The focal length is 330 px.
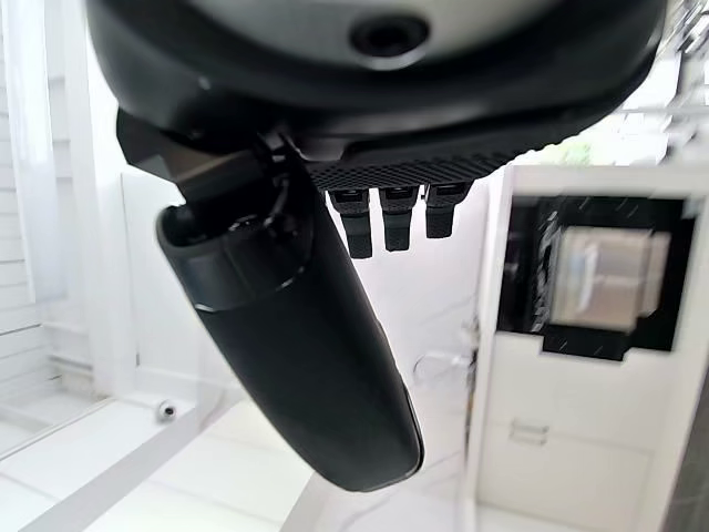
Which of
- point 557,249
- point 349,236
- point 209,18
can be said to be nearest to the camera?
point 209,18

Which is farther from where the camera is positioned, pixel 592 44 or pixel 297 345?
pixel 297 345

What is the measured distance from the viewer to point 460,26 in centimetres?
4.3

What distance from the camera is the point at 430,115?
5.3cm

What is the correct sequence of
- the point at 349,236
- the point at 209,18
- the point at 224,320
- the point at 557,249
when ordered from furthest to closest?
1. the point at 557,249
2. the point at 349,236
3. the point at 224,320
4. the point at 209,18

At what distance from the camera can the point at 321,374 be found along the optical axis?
0.224 ft

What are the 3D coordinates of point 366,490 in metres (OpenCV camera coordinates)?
(0.003, 0.054, 0.083)

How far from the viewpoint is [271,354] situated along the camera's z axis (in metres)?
0.066

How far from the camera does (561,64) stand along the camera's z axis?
4.6cm

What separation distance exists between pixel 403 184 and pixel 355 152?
0.033m

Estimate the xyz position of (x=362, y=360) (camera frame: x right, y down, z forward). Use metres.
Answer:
(0.002, 0.018, 0.070)

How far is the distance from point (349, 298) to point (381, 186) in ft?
0.128

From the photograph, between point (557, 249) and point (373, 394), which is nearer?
point (373, 394)

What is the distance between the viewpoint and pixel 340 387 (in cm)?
7.0

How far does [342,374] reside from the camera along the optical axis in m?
0.069

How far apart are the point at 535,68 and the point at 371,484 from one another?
0.090 m

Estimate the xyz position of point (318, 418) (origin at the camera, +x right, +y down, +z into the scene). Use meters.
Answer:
(-0.007, 0.031, 0.071)

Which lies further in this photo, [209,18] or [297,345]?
[297,345]

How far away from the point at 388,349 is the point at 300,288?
2.9 cm

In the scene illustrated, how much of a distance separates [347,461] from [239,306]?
0.045 metres

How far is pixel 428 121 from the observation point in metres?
0.054

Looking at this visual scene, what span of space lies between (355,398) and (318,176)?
5.0 centimetres

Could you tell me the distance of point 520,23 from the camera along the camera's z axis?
43mm
